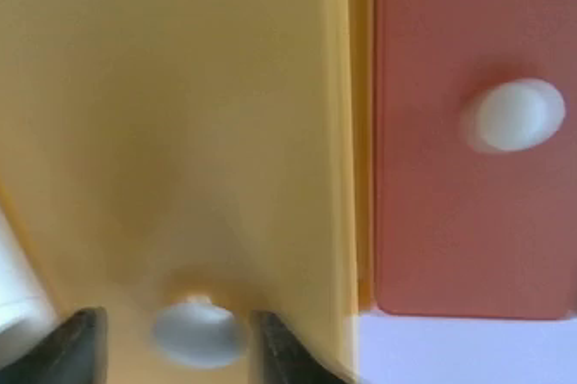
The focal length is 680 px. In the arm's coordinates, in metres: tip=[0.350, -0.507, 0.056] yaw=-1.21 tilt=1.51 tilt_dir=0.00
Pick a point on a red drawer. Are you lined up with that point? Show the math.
Red drawer: pixel (505, 0)
Going straight down, the gripper lands at: (174, 323)
Gap right in the picture ≈ 0.002 m
Gap up in the picture ≈ 0.076 m
Picture right, in the arm's axes = (cos(yaw), sin(yaw)) = (cos(-1.21), sin(-1.21)) = (0.353, -0.936)
Picture up, in the arm's axes = (-sin(yaw), cos(yaw)) = (0.936, 0.353)
Move = gap right · picture right + gap up · picture up = 0.002 · (0.353, -0.936) + 0.076 · (0.936, 0.353) = (0.072, 0.025) m
New position = tip + move = (0.350, -0.507) + (0.072, 0.025) = (0.422, -0.482) m
Distance to move = √(0.072² + 0.025²) = 0.076 m
Lined up (within 0.02 m)? 0.076 ≥ 0.02, so no
